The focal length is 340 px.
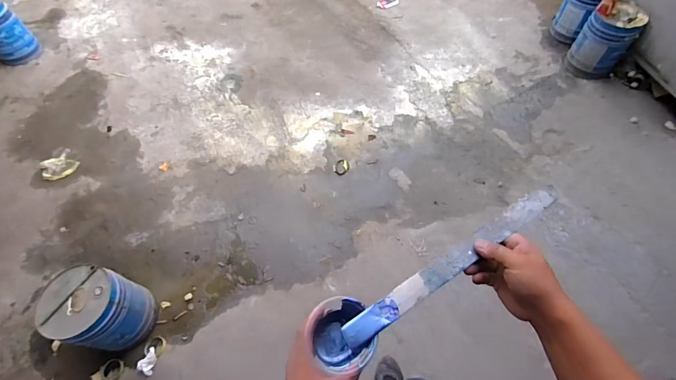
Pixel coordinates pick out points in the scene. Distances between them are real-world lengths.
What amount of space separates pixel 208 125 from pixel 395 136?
1149 millimetres

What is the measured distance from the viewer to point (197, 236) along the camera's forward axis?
67.81 inches

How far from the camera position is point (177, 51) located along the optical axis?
8.195ft

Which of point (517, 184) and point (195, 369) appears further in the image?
point (517, 184)

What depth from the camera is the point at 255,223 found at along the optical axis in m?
1.775

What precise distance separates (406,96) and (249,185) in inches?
44.24

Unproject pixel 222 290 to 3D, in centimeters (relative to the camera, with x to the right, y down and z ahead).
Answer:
(-53.3, 46.6, 158.3)

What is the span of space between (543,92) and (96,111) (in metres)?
2.895

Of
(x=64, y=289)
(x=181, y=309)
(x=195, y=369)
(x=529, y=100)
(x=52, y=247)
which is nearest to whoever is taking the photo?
(x=64, y=289)

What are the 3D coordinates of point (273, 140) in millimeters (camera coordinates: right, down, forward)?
(-389, -299, 2057)

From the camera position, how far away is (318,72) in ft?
7.538

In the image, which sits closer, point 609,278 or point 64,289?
point 64,289

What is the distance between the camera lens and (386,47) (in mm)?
2453

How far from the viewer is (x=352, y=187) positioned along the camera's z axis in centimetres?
181.5

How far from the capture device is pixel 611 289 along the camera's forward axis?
1.499m

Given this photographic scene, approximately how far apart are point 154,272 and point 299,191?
31.44 inches

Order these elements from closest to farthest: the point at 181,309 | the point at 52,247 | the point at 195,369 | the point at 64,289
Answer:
the point at 64,289
the point at 195,369
the point at 181,309
the point at 52,247

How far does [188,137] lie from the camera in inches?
81.61

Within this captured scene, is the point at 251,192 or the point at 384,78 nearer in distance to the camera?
the point at 251,192

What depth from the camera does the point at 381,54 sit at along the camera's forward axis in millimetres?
2413

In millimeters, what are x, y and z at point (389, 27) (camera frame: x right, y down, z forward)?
(389, -1234, 2591)

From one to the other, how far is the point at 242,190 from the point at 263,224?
23.9cm

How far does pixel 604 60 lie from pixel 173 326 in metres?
2.849
